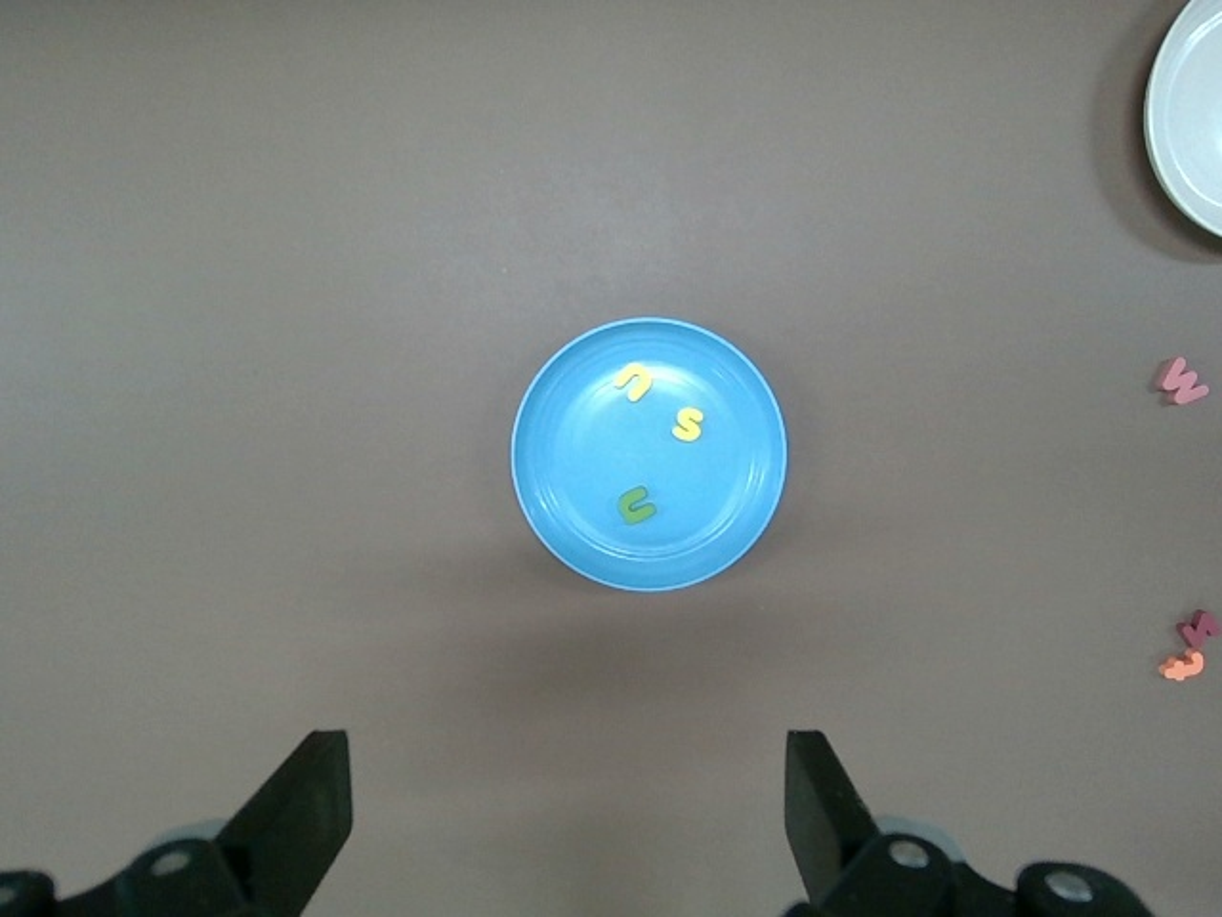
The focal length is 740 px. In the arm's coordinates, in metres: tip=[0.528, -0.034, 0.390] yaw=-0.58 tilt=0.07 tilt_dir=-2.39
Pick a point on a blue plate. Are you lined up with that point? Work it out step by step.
Blue plate: at (646, 453)
Going straight down, the gripper lands at: (611, 470)
Error right in the picture ≈ 0.027 m
Error up in the picture ≈ 0.012 m
Picture right, in the arm's axes = (cos(yaw), sin(yaw)) = (cos(-0.58), sin(-0.58)) = (0.836, -0.548)
Picture up, in the arm's axes = (-sin(yaw), cos(yaw)) = (0.548, 0.836)
Move = error right × picture right + error up × picture up = 0.027 × (0.836, -0.548) + 0.012 × (0.548, 0.836) = (0.029, -0.005) m
New position = tip + move = (0.528, -0.034) + (0.029, -0.005) = (0.557, -0.039) m
Length of the move = √(0.029² + (-0.005)²) = 0.029 m
Lined up (within 0.02 m)? 0.029 ≥ 0.02, so no
